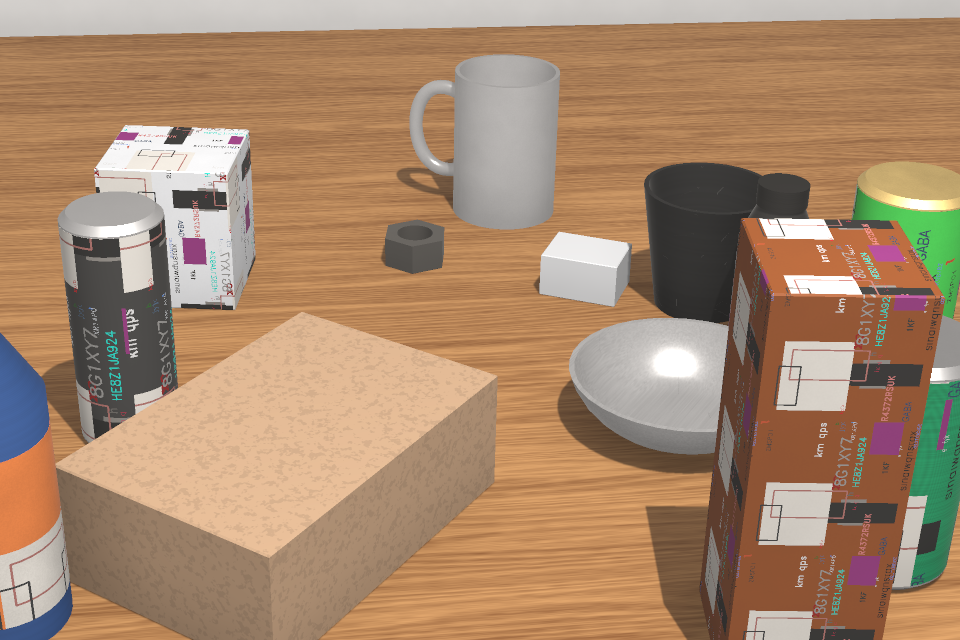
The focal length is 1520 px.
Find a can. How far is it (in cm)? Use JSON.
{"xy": [117, 306], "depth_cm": 77.2}
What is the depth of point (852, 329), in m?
0.578
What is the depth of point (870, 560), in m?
0.629
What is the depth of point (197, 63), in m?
1.402
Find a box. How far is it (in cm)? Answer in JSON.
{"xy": [278, 483], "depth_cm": 68.0}
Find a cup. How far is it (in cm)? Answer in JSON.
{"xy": [695, 236], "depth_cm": 93.1}
